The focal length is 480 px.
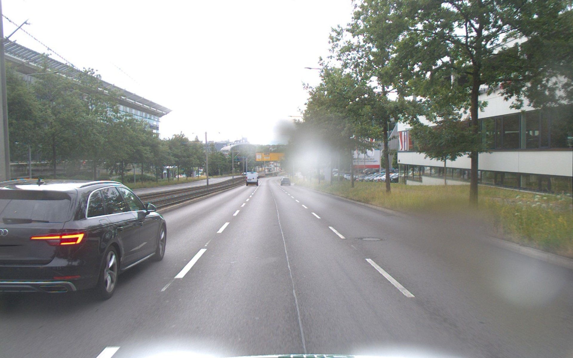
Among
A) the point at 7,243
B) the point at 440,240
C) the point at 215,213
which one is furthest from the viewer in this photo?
the point at 215,213

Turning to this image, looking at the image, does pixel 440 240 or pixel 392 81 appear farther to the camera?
pixel 392 81

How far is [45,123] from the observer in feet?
134

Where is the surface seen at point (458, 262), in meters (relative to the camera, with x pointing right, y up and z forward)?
(3.02, -1.48, 8.68)

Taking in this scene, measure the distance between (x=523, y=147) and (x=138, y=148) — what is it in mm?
56415

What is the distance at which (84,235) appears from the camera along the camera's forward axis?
5304 millimetres

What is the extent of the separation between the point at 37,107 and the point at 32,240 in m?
45.7

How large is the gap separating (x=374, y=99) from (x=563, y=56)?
1309 cm

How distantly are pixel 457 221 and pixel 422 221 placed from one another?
8.03ft

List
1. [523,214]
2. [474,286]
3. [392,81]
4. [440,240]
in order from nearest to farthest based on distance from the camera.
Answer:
[474,286]
[440,240]
[523,214]
[392,81]

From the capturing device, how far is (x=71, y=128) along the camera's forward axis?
49.0 meters

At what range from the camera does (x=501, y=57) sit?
50.4 ft

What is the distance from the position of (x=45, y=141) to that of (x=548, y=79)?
46.5 metres

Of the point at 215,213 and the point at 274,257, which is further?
the point at 215,213

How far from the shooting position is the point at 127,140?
74.1 metres

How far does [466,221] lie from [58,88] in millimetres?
46776

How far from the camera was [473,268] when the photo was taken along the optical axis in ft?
26.7

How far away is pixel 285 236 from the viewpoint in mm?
12351

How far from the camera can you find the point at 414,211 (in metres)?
18.3

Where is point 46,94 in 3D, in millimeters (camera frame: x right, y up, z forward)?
(-24781, 7911, 48799)

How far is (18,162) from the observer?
50894 mm

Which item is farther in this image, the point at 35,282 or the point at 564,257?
the point at 564,257

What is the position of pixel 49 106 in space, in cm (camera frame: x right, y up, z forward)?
(-2436, 667, 4863)
